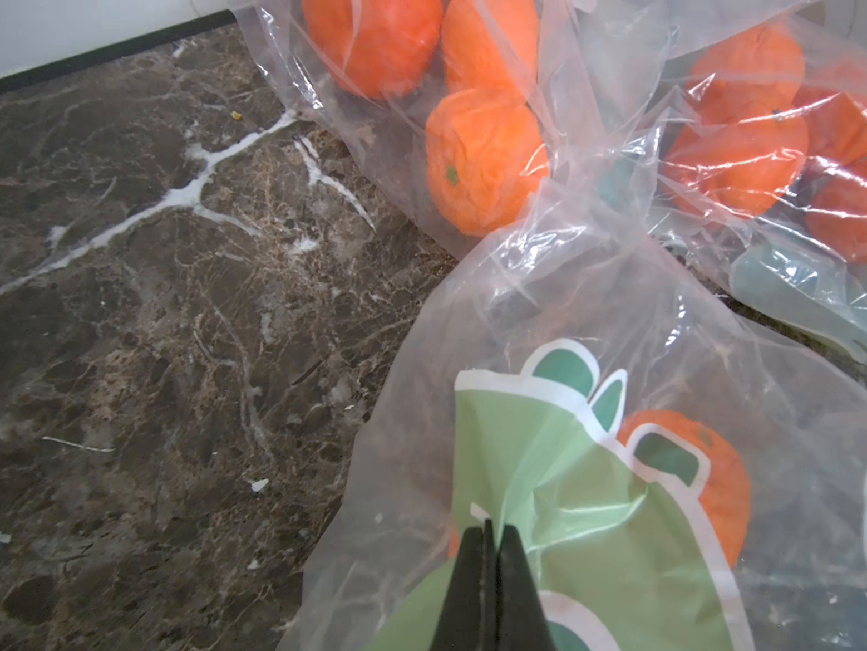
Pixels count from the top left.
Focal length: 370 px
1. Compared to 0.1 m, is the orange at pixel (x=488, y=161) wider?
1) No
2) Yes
1
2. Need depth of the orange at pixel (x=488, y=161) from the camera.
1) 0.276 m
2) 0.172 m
2
